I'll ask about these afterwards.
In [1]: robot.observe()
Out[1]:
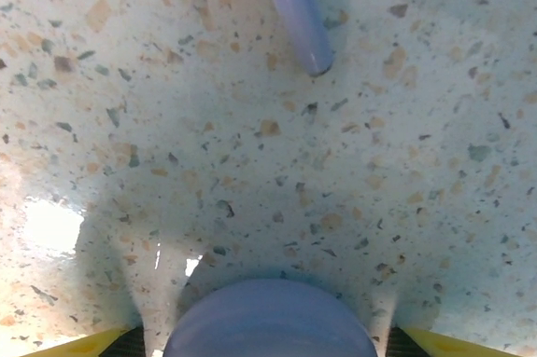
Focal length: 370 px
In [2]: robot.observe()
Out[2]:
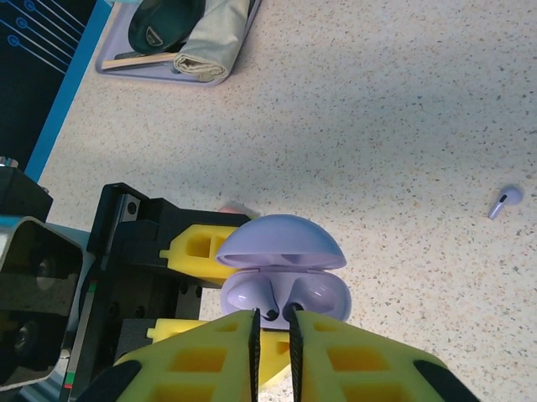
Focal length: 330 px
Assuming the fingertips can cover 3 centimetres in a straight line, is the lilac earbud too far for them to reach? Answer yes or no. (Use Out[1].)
Yes
